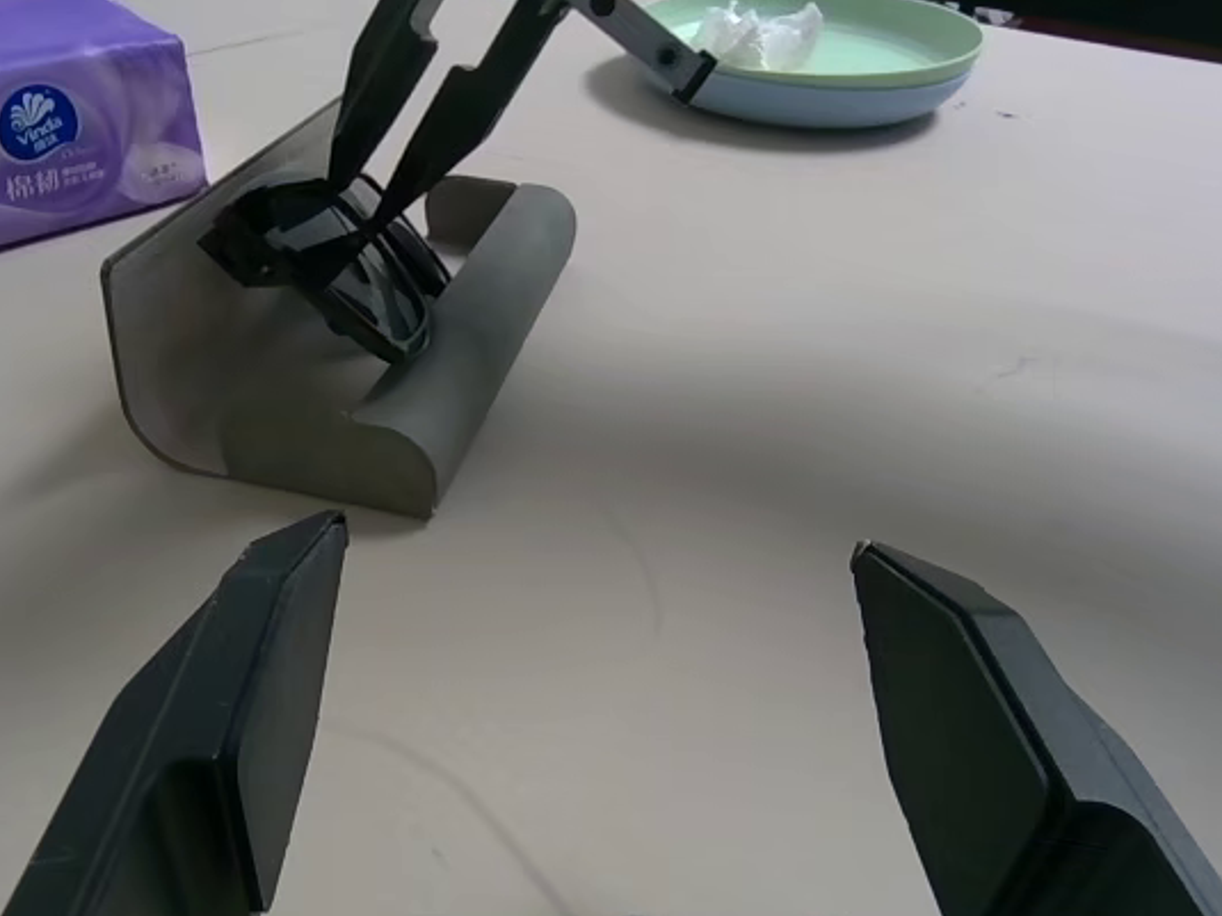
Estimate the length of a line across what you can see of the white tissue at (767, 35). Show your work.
Actual size ≈ 6.5 cm
Opposite edges: (698, 34), (816, 37)
Size in pixels = √((816 - 698)² + (37 - 34)²) = 118 px
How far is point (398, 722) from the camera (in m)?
0.189
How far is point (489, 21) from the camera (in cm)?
59.6
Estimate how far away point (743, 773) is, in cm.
18.3
